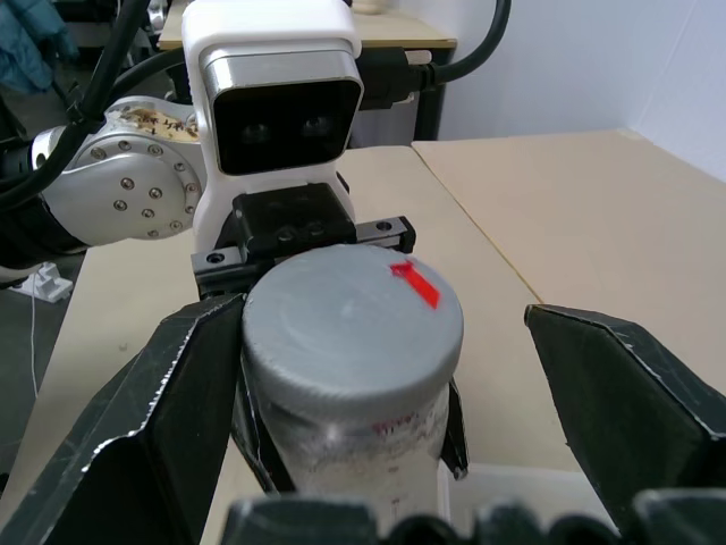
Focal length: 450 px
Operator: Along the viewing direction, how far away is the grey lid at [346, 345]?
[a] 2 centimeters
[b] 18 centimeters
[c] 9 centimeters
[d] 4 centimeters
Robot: c
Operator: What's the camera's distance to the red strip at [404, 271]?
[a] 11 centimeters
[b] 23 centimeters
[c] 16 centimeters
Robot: a
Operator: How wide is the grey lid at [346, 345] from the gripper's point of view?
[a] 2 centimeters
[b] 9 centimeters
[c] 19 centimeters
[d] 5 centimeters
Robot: d
